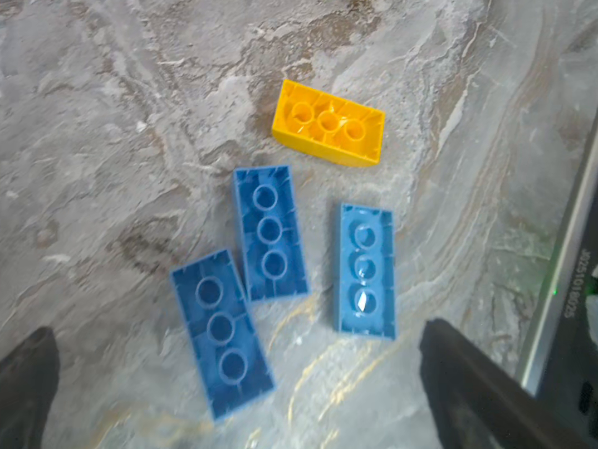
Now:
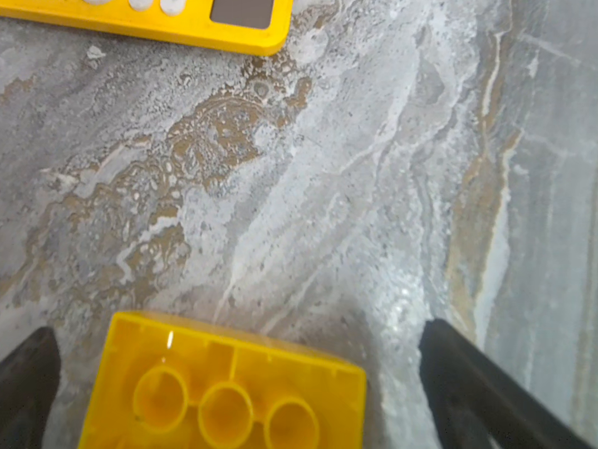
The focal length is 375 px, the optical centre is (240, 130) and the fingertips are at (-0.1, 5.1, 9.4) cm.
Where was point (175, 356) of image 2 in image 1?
[308, 99]
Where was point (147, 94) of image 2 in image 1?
[301, 4]
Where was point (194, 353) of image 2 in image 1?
[319, 98]
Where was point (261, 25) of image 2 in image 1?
out of view
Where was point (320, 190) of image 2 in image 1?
[378, 67]
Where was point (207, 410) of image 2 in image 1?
[321, 119]
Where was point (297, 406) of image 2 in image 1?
[357, 123]
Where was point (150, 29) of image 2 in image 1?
out of view
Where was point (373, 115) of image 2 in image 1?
[408, 42]
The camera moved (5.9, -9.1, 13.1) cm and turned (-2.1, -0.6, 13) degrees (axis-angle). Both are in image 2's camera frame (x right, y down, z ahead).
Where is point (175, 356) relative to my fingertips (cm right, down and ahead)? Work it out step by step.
In image 1: (308, 99)
Lens distortion: small
With the camera's turn undone = (308, 99) rotated by (2.1, 0.6, -13) degrees = (302, 70)
Disparity in y = 70 − 356 = -286 px
Pixels from centre = 70 − 130 = -60 px
Depth = (focal length × move down − pixels from centre × move ahead) ÷ disparity = (375 × (-9.1) − (-60) × 13.1) ÷ (-286) = (-3412.5 − (-786)) ÷ (-286) = -2626.5 ÷ (-286) = 9.2 cm
Right of the camera ≈ -1.6 cm
Down from the camera ≈ 5.1 cm
Offset = (right, down, depth) − fingertips = (-1.6, 5.1, 9.2) − (-0.1, 5.1, 9.4) = (-1.5, 0.0, -0.2) cm
Between the fingers? yes
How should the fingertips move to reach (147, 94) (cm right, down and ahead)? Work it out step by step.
In image 1: (301, 4)
Lens distortion: small
With the camera's turn undone = (301, 4) rotated by (2.1, 0.6, -13) degrees = (274, -23)
Disparity in x = 274 − 147 = 127 px
Pixels from centre = 274 − 240 = 34 px
Depth = (focal length × move right − pixels from centre × move ahead) ÷ disparity = (375 × 5.9 − 34 × 13.1) ÷ 127 = (2212.5 − 445.4) ÷ 127 = 1767.1 ÷ 127 = 13.9 cm
Right of the camera = (x − centre x) × depth ÷ focal length = (147 − 240) × 13.9 ÷ 375 = -3.4 cm
Down from the camera = (y − centre y) × depth ÷ focal length = (94 − 130) × 13.9 ÷ 375 = -1.3 cm
Offset = (right, down, depth) − fingertips = (-3.4, -1.3, 13.9) − (-0.1, 5.1, 9.4) = (-3.3, -6.4, 4.5) cm
Between the fingers? no
